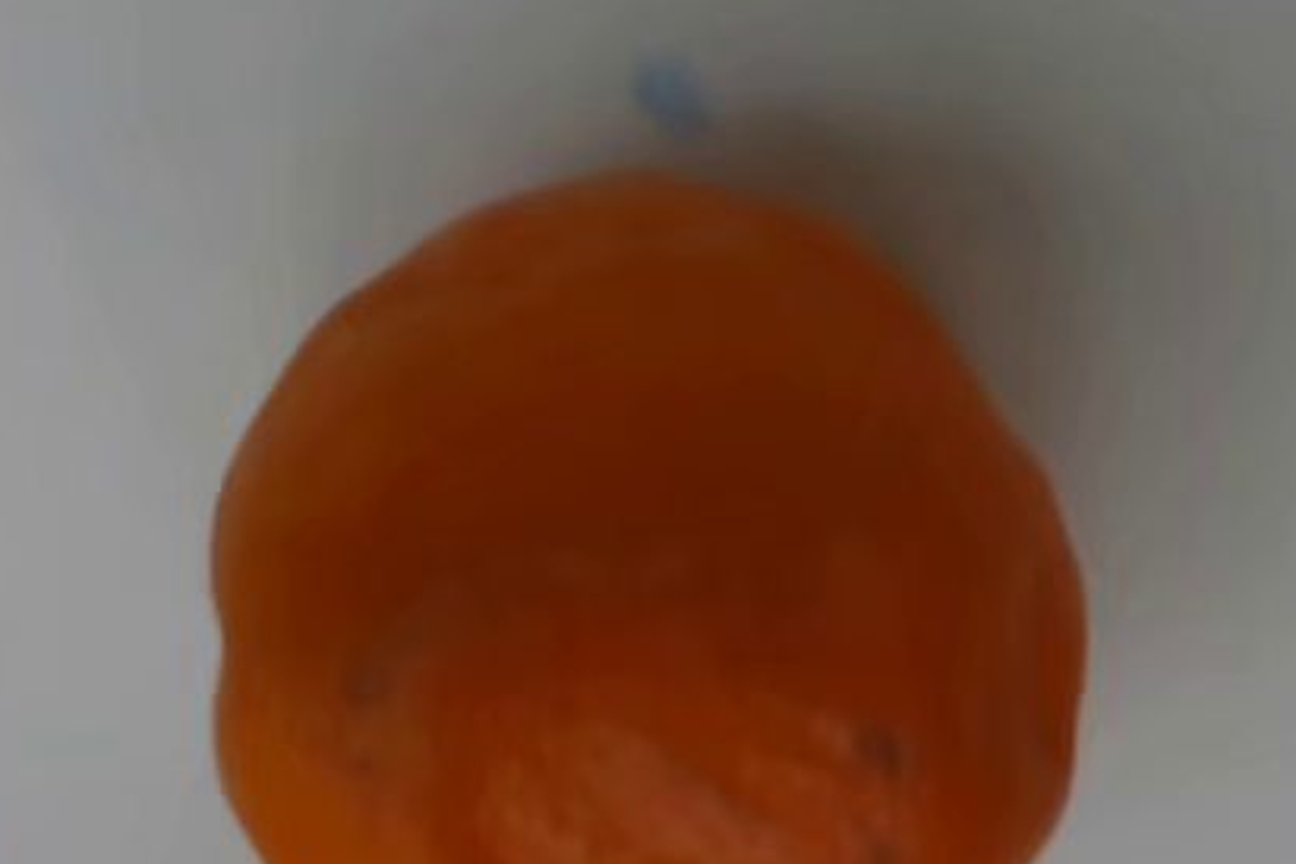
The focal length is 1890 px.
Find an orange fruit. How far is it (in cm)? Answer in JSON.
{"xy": [641, 553], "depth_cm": 14.3}
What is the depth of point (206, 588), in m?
0.211
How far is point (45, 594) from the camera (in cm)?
21.4
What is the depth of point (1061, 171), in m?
0.191
